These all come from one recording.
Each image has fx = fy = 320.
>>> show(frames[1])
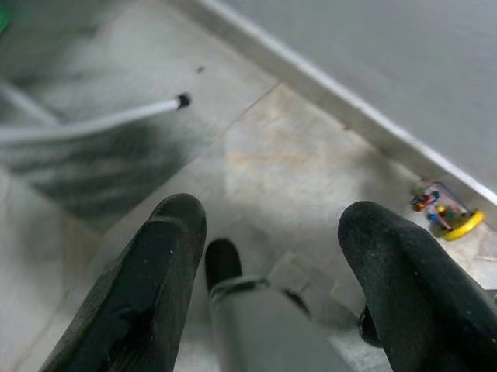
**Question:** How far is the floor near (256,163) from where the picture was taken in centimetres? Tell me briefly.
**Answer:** The camera is 67.6 cm from the floor near (256,163).

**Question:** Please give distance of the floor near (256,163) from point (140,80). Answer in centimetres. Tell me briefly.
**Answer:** They're about 31.8 cm apart.

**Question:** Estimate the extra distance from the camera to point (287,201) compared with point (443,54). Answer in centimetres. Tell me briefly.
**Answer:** 25.7 cm behind.

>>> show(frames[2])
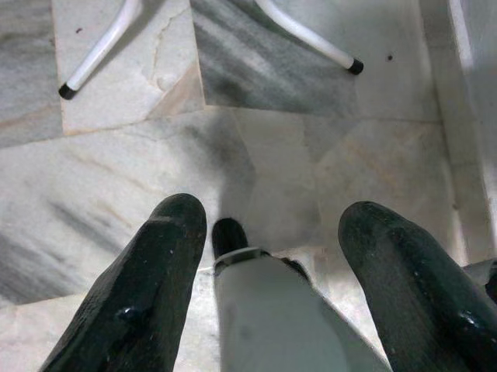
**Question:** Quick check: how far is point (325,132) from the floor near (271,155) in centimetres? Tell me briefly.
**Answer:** 12.4 cm

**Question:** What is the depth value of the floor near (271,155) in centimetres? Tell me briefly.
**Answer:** 66.1 cm, roughly.

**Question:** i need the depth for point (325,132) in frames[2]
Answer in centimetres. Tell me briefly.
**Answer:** It's about 67.0 cm away.

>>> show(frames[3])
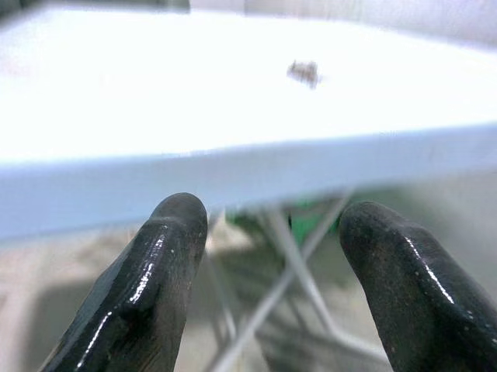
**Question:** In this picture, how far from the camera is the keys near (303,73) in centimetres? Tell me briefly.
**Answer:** Roughly 30.3 cm from the viewpoint.

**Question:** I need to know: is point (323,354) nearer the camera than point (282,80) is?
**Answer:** no

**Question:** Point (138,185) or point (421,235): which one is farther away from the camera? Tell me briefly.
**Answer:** My answer is point (138,185).

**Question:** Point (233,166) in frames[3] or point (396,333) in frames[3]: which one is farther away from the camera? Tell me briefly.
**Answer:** Point (233,166) in frames[3] is the more distant one.

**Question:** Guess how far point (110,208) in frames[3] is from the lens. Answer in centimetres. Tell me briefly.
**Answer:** 15.4 cm or so.

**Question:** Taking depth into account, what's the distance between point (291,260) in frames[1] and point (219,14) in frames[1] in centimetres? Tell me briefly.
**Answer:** About 51.9 cm apart.

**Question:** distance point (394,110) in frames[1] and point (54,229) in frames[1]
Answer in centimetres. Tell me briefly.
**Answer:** The distance is about 69.8 cm.

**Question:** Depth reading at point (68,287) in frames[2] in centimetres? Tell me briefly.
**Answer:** It's about 63.4 cm away.

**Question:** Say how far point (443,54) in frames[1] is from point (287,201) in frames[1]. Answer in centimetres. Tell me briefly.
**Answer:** 37.3 cm or so.

